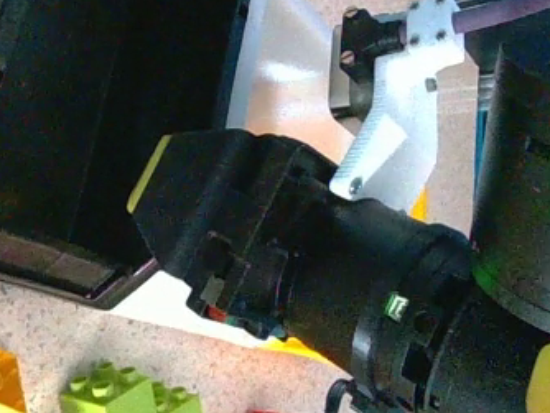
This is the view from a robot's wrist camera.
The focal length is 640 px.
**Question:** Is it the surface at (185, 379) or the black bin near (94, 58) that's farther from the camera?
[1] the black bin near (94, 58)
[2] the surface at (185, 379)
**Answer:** [2] the surface at (185, 379)

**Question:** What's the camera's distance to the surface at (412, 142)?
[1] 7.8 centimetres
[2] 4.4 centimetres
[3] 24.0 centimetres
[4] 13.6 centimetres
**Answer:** [3] 24.0 centimetres

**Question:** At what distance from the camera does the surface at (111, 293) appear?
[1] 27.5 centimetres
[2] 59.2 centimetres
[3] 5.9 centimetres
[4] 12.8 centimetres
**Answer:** [1] 27.5 centimetres

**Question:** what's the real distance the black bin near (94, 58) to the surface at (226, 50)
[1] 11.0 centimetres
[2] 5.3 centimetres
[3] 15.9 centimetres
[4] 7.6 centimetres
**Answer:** [4] 7.6 centimetres

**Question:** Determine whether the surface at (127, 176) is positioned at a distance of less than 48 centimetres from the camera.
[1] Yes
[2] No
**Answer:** [1] Yes

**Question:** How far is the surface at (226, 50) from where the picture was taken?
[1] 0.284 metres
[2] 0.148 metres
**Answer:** [1] 0.284 metres

